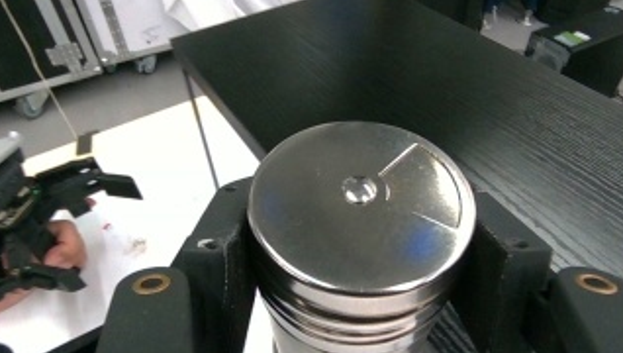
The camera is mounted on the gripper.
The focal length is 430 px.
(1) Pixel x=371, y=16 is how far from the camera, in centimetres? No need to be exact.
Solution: 35 cm, roughly.
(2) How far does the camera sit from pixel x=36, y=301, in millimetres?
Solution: Roughly 419 mm from the viewpoint.
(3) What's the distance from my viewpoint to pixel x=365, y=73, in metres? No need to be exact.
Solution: Pixel x=365, y=73 sits about 0.29 m away.
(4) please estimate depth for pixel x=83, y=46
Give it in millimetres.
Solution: 1737 mm, roughly.
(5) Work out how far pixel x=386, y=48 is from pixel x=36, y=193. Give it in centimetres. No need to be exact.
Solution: approx 32 cm
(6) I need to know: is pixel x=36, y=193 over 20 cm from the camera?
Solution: yes
